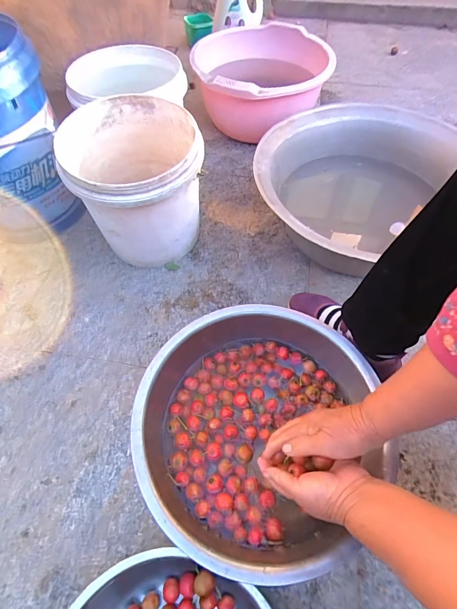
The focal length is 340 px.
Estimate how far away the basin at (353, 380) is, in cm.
55.1
